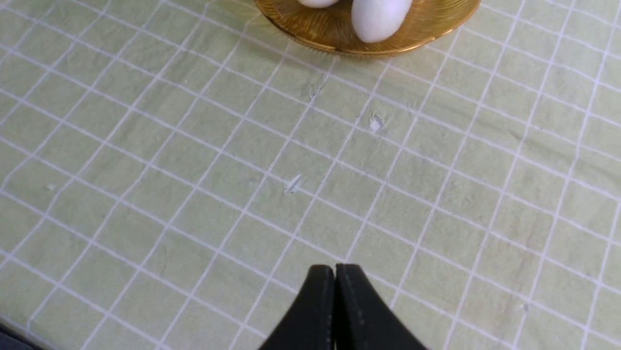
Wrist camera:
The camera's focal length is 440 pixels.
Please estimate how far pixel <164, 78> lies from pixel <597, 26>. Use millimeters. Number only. 453
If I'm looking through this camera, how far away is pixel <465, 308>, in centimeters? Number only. 35.2
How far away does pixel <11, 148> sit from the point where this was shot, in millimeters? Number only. 394
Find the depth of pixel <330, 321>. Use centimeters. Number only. 8.8
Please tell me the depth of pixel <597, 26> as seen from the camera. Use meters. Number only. 0.469
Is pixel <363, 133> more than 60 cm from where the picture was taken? No
